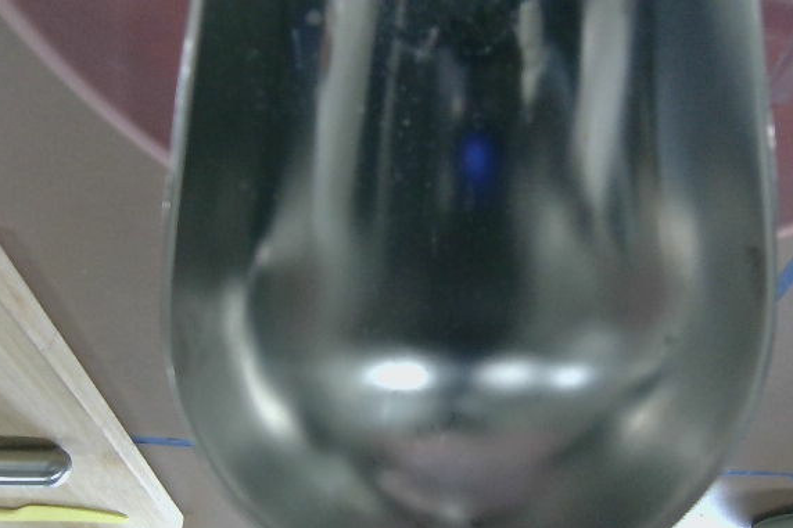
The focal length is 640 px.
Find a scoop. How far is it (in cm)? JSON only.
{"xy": [466, 277], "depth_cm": 8.2}
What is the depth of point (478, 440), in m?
0.086
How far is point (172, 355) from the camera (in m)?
0.099
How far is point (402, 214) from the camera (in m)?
0.082
